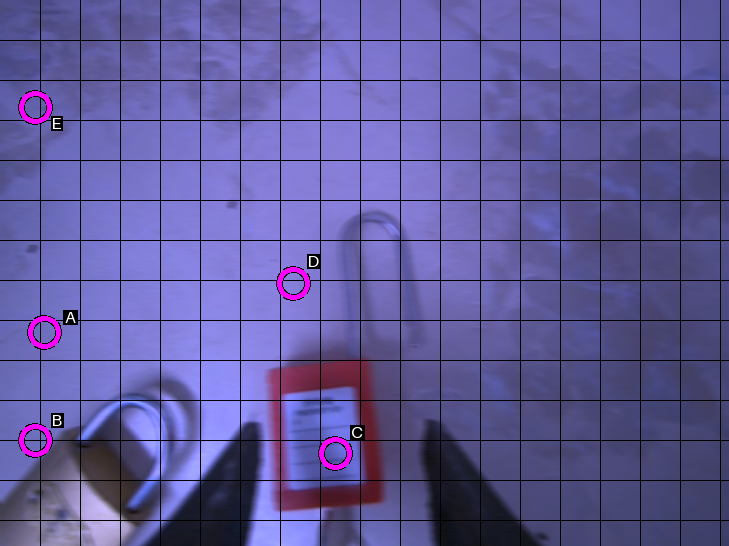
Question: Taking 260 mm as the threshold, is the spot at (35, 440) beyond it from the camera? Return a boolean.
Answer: False

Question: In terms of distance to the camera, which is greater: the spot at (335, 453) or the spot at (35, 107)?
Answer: The spot at (35, 107)

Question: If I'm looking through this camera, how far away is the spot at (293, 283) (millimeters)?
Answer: 141 mm

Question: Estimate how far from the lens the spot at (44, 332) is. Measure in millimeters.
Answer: 138 mm

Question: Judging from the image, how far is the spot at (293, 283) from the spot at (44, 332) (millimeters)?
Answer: 124 mm

